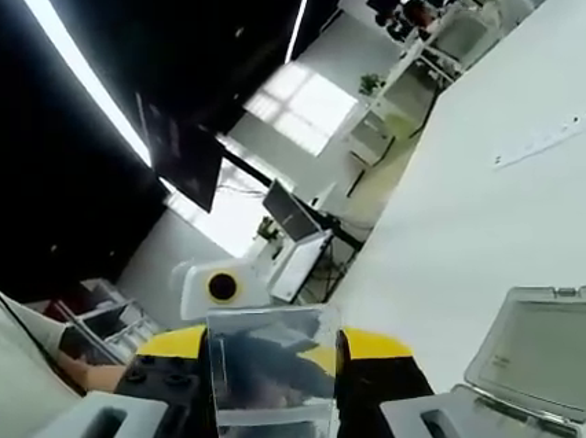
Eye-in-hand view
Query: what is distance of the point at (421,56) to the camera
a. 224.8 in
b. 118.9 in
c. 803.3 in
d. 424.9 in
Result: b.
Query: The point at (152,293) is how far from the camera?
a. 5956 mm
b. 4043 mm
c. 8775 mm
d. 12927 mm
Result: b.
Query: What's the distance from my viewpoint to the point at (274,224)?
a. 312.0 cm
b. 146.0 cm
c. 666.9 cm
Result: a.
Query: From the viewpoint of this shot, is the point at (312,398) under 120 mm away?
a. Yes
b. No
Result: a.
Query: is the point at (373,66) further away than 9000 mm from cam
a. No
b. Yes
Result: a.
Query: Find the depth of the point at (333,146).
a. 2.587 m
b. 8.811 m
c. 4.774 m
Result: c.
